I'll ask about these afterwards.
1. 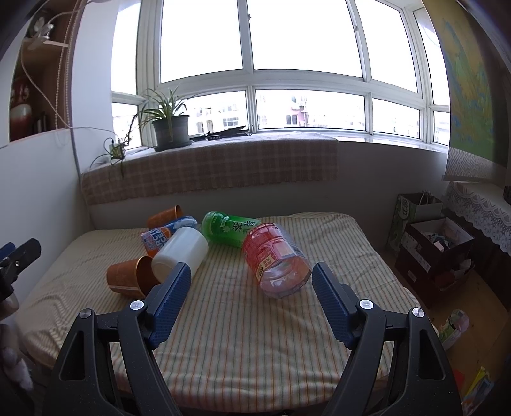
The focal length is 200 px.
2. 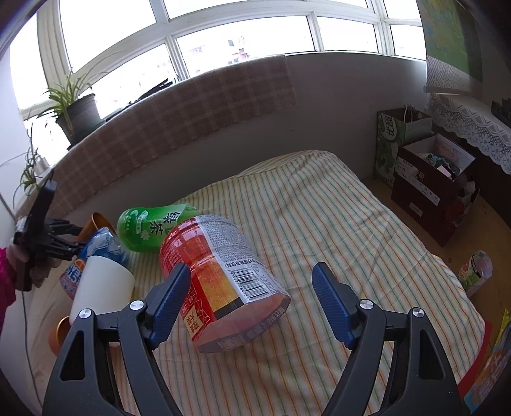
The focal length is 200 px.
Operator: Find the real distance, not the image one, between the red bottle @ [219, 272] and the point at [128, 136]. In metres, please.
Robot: 0.371 m
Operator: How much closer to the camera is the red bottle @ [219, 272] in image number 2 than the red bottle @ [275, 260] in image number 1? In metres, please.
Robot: 0.123 m
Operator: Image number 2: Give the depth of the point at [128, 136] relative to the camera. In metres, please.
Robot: 0.329 m
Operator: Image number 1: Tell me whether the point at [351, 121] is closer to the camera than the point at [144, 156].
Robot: no
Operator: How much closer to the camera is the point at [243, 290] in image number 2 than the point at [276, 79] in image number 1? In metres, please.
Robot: 0.950 m
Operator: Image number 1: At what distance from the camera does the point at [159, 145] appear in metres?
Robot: 0.624 m
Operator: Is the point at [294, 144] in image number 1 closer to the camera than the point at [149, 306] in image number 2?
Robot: no
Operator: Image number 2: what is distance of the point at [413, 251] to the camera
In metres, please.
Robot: 0.156 m
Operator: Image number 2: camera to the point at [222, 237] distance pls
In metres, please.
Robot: 0.146 m
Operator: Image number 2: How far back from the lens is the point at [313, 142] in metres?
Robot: 0.469 m
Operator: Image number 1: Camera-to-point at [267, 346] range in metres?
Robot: 0.199 m
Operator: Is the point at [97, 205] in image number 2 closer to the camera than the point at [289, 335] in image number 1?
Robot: no
